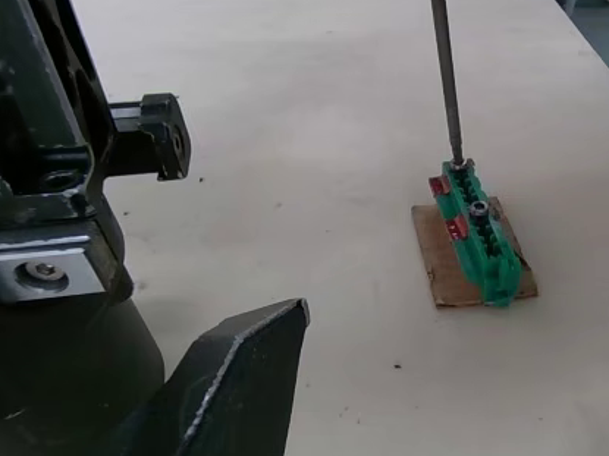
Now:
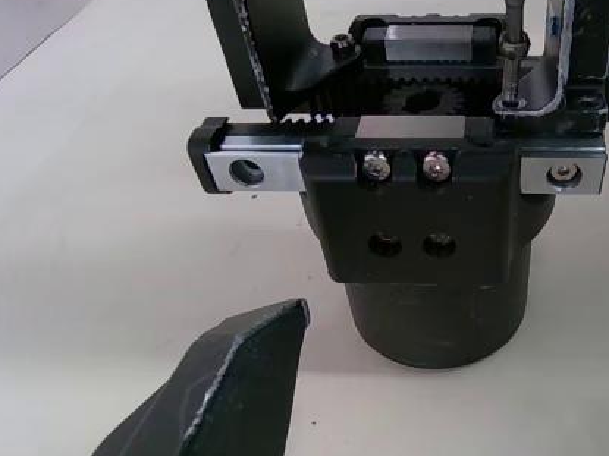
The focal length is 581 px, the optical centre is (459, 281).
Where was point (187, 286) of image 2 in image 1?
out of view
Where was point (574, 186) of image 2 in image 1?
[69, 297]
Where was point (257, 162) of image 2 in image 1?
out of view
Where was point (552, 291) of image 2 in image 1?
hidden
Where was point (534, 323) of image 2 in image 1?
hidden
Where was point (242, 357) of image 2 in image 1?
on the gripper
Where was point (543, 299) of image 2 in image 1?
hidden
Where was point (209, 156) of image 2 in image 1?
out of view
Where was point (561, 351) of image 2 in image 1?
hidden
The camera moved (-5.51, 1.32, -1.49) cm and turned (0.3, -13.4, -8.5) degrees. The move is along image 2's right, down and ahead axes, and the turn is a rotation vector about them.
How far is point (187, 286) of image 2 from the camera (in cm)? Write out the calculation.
Same point in image 1: out of view, so can't triangulate
Estimated depth ≈ 16.7 cm
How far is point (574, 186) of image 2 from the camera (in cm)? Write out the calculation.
Same point in image 1: (69, 297)
Lens distortion: small
Corrected for the turn = (69, 297) rotated by (-0.3, 13.4, 8.5) degrees = (243, 256)
Disparity in x = 243 − 574 = -331 px
Pixels from centre = 243 − 459 = -216 px
Depth = (focal length × move right − pixels from centre × move ahead) / disparity = (581 × (-5.51) − (-216) × (-1.49)) / (-331) = (-3201.31 − 321.84) / (-331) = -3523.15 / (-331) = 10.6 cm
